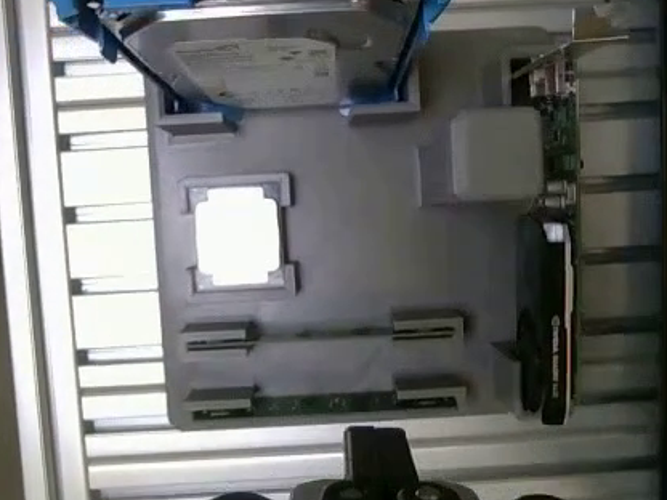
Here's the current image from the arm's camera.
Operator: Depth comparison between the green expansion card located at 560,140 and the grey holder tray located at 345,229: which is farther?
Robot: The grey holder tray
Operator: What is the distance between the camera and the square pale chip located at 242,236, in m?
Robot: ~0.325 metres
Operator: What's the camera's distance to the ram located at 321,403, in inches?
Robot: ~13.3 inches
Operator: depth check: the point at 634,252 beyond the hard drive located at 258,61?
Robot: Yes
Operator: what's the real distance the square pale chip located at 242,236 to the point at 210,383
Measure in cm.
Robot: ~8.4 centimetres
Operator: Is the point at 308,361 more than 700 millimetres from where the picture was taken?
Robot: No
